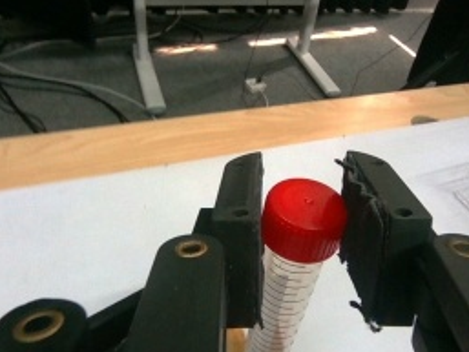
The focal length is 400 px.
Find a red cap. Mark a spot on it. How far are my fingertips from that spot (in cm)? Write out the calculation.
Where the fingertips would meet: at (300, 200), depth ≈ 11.4 cm
Red cap: at (305, 212), depth ≈ 9.3 cm
Forward = object depth - fingertip depth = 9.3 - 11.4 = -2.1 cm
Right of the fingertips ≈ 0.0 cm
Down from the fingertips ≈ 0.2 cm
Total distance = √(forward² + right² + down²) = √((-2.1)² + 0.0² + 0.2²) = 2.1 cm
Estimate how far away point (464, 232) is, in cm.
36.6
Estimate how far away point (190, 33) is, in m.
1.95
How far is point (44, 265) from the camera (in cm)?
28.3
